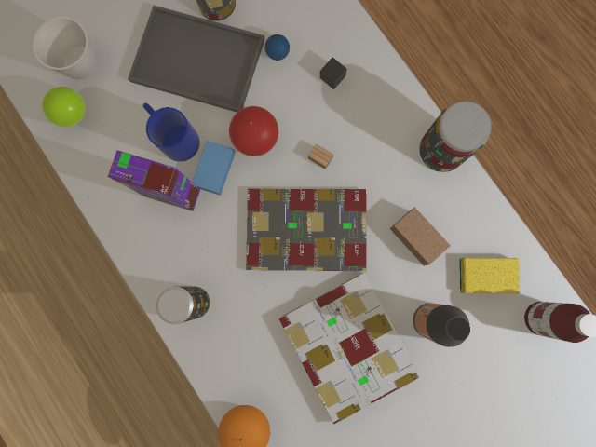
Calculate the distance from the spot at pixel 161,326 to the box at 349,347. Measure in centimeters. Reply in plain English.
Just about 31.2 centimeters.

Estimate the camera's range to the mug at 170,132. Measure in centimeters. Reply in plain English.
I'd estimate 91.1 centimeters.

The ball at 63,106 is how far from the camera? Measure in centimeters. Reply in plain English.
Around 86.0 centimeters.

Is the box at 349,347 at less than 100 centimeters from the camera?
yes

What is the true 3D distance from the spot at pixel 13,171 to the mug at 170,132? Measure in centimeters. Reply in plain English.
It's about 68.6 centimeters.

